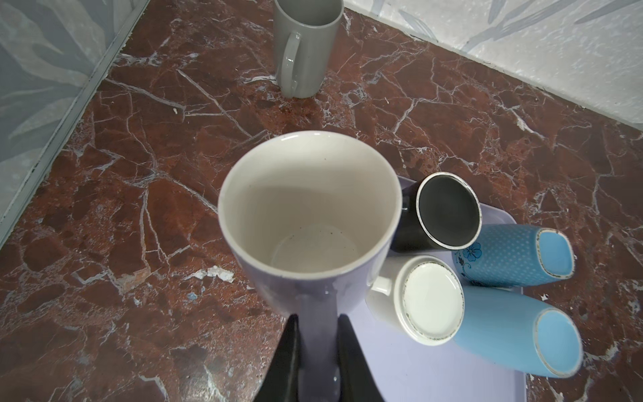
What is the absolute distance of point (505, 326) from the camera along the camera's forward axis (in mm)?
241

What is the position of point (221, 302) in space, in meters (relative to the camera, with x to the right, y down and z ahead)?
(-0.117, 0.113, 0.266)

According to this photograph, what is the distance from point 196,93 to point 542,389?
627 mm

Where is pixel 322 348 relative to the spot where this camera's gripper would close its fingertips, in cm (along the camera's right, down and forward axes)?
(0.1, -0.6, -2.1)

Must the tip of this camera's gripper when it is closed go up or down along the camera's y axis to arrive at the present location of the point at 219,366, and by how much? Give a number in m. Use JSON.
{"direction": "down", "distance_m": 0.122}

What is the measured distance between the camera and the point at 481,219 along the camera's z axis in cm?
24.4

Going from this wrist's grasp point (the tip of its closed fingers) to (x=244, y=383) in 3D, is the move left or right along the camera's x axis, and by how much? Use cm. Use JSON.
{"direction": "left", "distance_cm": 8.4}

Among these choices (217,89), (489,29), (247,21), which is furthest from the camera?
(489,29)

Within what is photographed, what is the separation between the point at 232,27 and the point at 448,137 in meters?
0.40

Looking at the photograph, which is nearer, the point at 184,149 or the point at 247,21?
the point at 184,149

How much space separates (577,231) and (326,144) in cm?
53.3

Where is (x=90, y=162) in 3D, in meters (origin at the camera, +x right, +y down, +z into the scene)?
(-0.279, -0.042, 0.274)

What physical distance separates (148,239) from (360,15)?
1.592 feet

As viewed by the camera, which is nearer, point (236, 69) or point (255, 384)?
point (255, 384)

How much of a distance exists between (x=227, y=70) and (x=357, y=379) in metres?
0.39

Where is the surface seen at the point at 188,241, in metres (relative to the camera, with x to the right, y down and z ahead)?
(-0.161, 0.047, 0.274)

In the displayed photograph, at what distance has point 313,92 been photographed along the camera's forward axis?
349 millimetres

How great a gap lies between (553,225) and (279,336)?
48.5 centimetres

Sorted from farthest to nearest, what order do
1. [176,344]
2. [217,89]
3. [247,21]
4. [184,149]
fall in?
1. [247,21]
2. [217,89]
3. [184,149]
4. [176,344]

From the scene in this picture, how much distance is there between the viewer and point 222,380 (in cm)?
24.8

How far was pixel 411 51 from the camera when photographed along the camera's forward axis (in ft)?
1.39

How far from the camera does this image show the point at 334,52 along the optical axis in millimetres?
387

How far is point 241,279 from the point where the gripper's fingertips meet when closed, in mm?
209

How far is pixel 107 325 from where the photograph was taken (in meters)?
0.24

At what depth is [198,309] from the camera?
260mm

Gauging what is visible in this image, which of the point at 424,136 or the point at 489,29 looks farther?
the point at 489,29

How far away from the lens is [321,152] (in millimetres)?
133
